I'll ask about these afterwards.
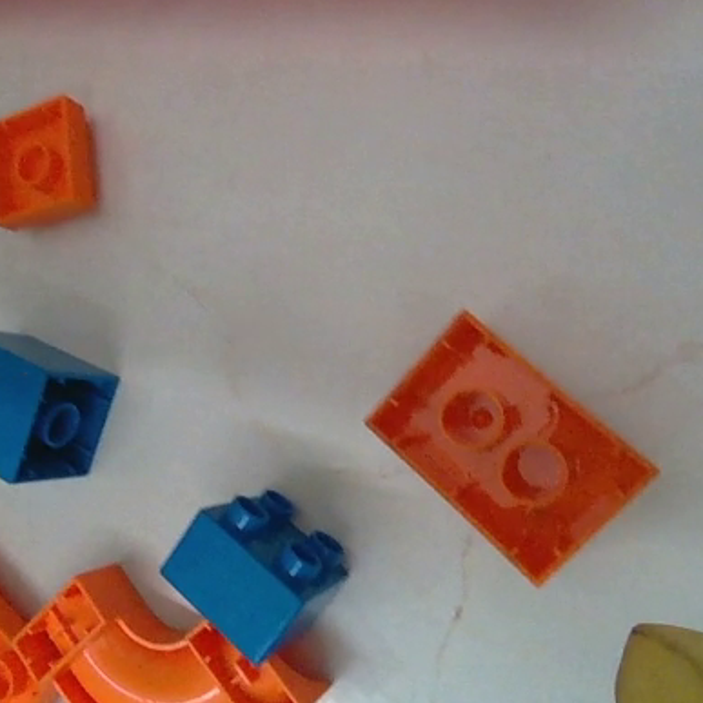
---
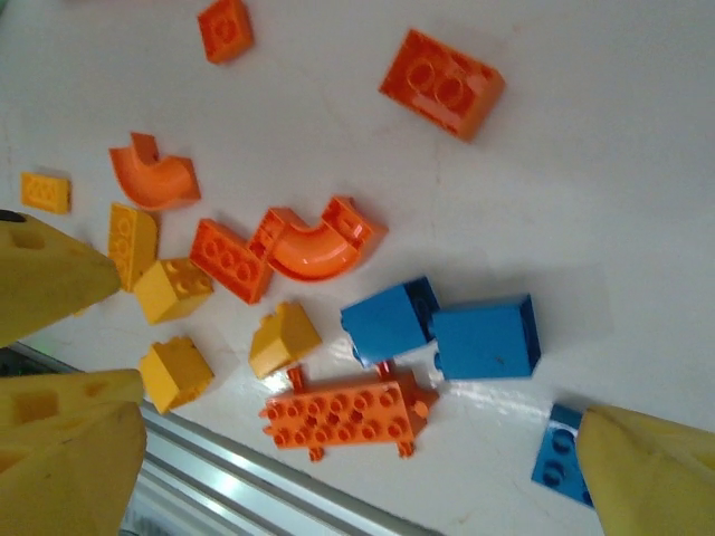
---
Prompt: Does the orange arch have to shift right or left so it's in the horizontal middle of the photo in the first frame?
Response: right

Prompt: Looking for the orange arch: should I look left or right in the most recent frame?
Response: left

